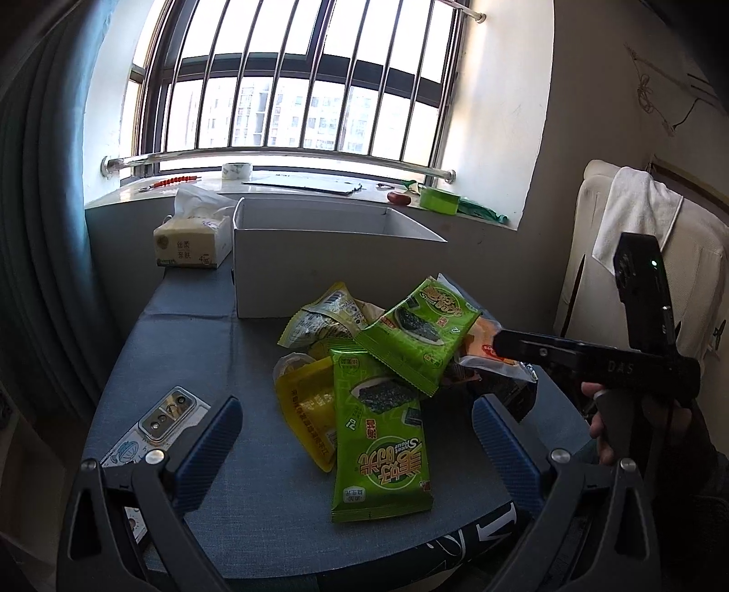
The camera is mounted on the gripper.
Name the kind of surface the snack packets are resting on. A cloth-covered table
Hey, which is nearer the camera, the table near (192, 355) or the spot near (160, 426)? spot near (160, 426)
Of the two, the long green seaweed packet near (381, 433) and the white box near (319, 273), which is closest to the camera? long green seaweed packet
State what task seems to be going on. Picking up snack packets, perhaps to box them
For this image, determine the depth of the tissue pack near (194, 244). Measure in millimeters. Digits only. 415
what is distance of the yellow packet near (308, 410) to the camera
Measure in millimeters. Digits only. 207
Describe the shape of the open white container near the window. It is a rectangular box.
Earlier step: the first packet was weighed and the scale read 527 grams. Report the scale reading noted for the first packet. The scale read 527 grams for the first packet.
